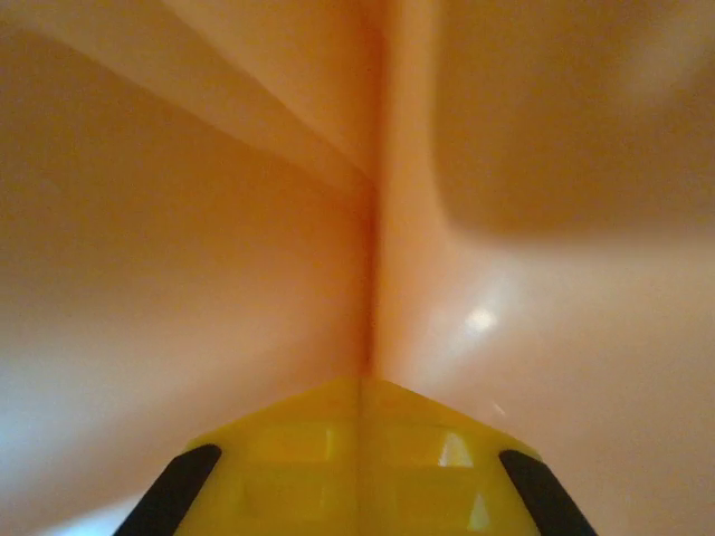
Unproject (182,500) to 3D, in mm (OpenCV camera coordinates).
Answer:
(-21, 29, 53)

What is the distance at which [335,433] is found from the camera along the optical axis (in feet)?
0.23

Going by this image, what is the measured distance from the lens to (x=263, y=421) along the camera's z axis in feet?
0.24

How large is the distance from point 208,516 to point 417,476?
0.03 meters

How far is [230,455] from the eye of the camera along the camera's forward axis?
6.3cm

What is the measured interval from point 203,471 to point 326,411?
2.4 centimetres

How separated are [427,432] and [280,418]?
25mm

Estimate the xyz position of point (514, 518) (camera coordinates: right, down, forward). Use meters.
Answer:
(0.018, 0.029, 0.050)

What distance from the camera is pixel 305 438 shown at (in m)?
0.07

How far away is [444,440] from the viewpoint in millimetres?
70

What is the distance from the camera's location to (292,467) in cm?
6.3

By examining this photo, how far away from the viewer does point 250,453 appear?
0.07 metres

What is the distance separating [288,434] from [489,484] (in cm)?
3.2

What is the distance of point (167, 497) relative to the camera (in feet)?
0.17

